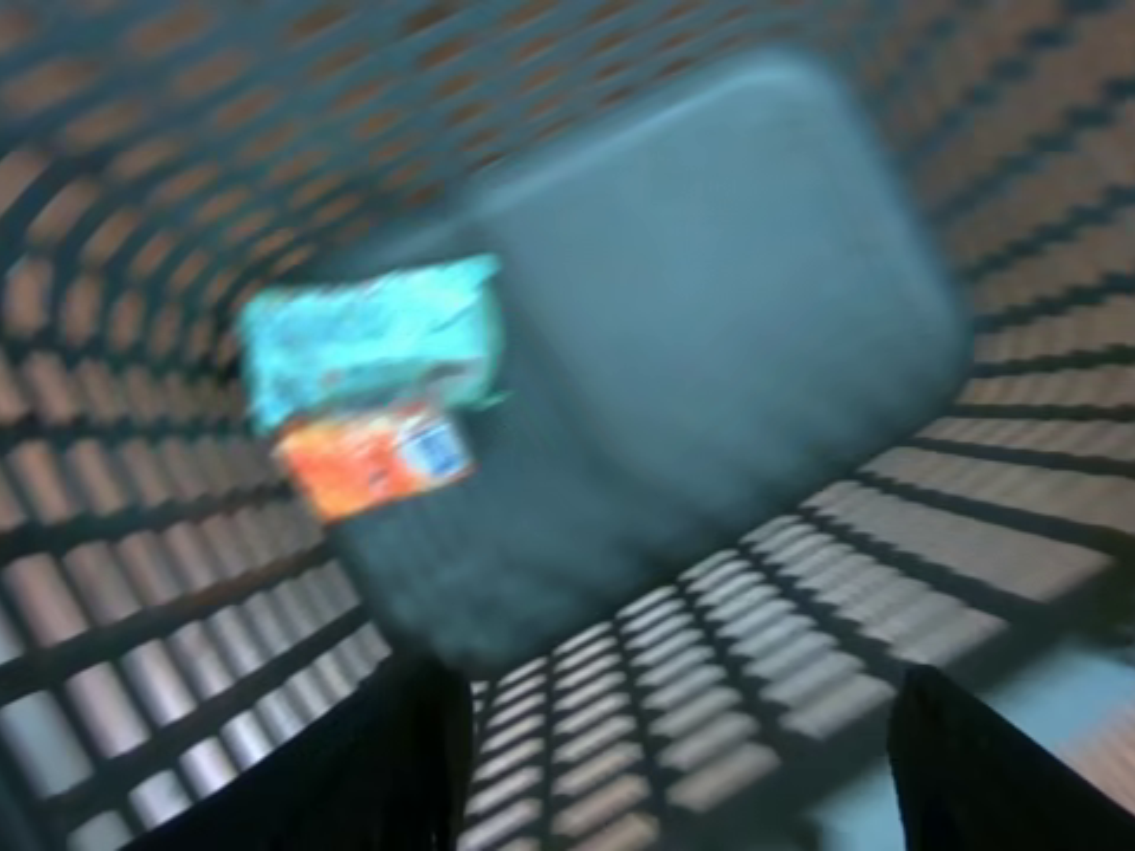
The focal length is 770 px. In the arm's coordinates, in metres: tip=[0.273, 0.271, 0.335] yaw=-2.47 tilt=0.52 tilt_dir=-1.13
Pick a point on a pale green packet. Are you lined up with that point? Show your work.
Pale green packet: at (384, 341)
Going straight down, the gripper lands at: (595, 522)
Offset right in the picture ≈ -0.105 m
Offset up in the picture ≈ 0.088 m
Picture right, in the arm's axes = (cos(yaw), sin(yaw)) = (cos(-2.47), sin(-2.47)) = (-0.783, -0.622)
Picture up, in the arm's axes = (-sin(yaw), cos(yaw)) = (0.622, -0.783)
Move = offset right × picture right + offset up × picture up = -0.105 × (-0.783, -0.622) + 0.088 × (0.622, -0.783) = (0.137, -0.004) m
Target = tip + move = (0.273, 0.271) + (0.137, -0.004) = (0.410, 0.267) m
Distance to move = √(0.137² + (-0.004)²) = 0.137 m
Lined up (within 0.02 m)? 0.137 ≥ 0.02, so no
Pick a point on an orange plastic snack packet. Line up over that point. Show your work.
Orange plastic snack packet: at (365, 459)
Going straight down, the gripper lands at: (595, 522)
Offset right in the picture ≈ -0.107 m
Offset up in the picture ≈ 0.030 m
Picture right, in the arm's axes = (cos(yaw), sin(yaw)) = (cos(-2.47), sin(-2.47)) = (-0.783, -0.622)
Picture up, in the arm's axes = (-sin(yaw), cos(yaw)) = (0.622, -0.783)
Move = offset right × picture right + offset up × picture up = -0.107 × (-0.783, -0.622) + 0.030 × (0.622, -0.783) = (0.102, 0.043) m
Target = tip + move = (0.273, 0.271) + (0.102, 0.043) = (0.375, 0.314) m
Distance to move = √(0.102² + 0.043²) = 0.111 m
Lined up to begin with (within 0.02 m)? 0.111 ≥ 0.02, so no
